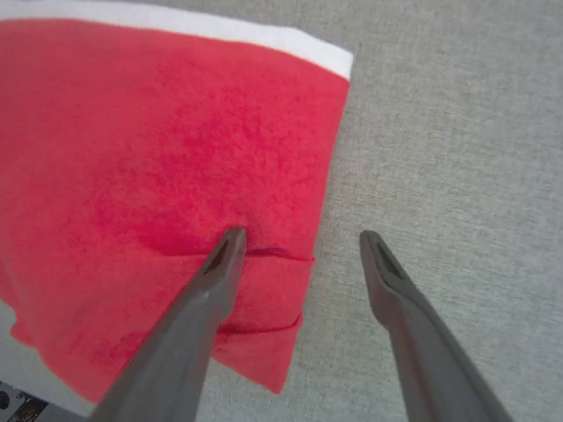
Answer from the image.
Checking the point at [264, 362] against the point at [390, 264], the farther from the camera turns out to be the point at [264, 362].
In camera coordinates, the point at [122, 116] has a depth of 135mm.
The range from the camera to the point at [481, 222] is 118mm.
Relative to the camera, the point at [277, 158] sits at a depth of 123mm.
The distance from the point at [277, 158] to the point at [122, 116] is 76mm.
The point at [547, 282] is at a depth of 112mm.
